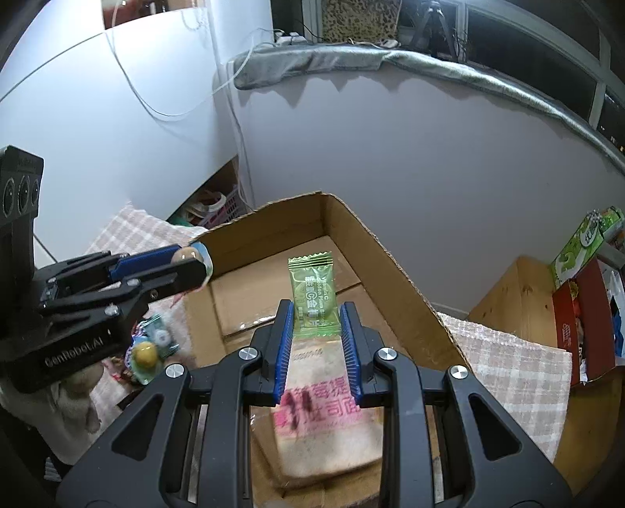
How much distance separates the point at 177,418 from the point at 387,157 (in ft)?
1.988

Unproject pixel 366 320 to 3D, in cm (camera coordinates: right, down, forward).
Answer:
(5.1, 7.1, 22.3)

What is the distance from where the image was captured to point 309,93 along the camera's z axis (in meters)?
0.501

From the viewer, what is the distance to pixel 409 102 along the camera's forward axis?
16.60 inches

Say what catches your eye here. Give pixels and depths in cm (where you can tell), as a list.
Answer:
- green candy sachet [313,295]: 12.3 cm
- red box [578,324]

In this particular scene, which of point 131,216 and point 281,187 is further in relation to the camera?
point 281,187

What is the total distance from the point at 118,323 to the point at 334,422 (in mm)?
143

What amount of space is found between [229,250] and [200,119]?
50.5cm

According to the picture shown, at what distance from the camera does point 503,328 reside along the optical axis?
50.3 centimetres

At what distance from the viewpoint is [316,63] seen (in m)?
0.428

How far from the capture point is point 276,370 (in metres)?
0.073

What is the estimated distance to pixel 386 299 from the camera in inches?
8.30

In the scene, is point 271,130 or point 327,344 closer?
point 327,344

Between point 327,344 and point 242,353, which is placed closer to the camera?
point 242,353

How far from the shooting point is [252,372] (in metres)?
0.073

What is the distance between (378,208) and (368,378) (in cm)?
64.1

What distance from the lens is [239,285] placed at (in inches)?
10.07

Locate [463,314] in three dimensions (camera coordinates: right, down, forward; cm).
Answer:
(62.8, 28.3, 84.0)
